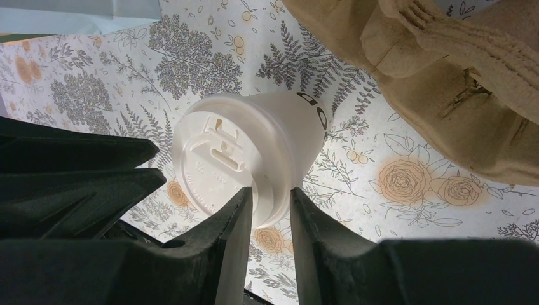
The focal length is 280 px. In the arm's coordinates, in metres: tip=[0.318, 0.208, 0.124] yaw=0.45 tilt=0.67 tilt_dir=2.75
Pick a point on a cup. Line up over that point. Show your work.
Cup: pixel (248, 141)
Spot straight below the gripper: (272, 188)
Offset right in the picture: about -0.011 m
Offset up in the picture: about 0.026 m
Picture right, in the arm's axes = (cos(yaw), sin(yaw)) = (cos(0.45), sin(0.45)) = (0.900, 0.435)
Picture up, in the arm's axes = (-sin(yaw), cos(yaw)) = (-0.435, 0.900)
Move = offset right * picture right + offset up * picture up = -0.011 * (0.900, 0.435) + 0.026 * (-0.435, 0.900) = (-0.021, 0.019) m
New position = tip + move = (0.318, 0.208) + (-0.021, 0.019) = (0.297, 0.227) m
Length of the move = sqrt((-0.021)^2 + 0.019^2) = 0.028 m
Lined up before moving (within 0.02 m)? 0.028 >= 0.02, so no
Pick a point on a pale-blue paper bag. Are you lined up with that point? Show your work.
Pale-blue paper bag: pixel (46, 21)
Spot straight below the gripper: (272, 188)
Offset right in the picture: about -0.227 m
Offset up in the picture: about 0.092 m
Picture right, in the arm's axes = (cos(yaw), sin(yaw)) = (cos(0.45), sin(0.45)) = (0.900, 0.435)
Picture up, in the arm's axes = (-sin(yaw), cos(yaw)) = (-0.435, 0.900)
Move = offset right * picture right + offset up * picture up = -0.227 * (0.900, 0.435) + 0.092 * (-0.435, 0.900) = (-0.244, -0.016) m
New position = tip + move = (0.318, 0.208) + (-0.244, -0.016) = (0.074, 0.192) m
Length of the move = sqrt((-0.244)^2 + (-0.016)^2) = 0.245 m
Lined up (within 0.02 m)? 0.245 >= 0.02, so no
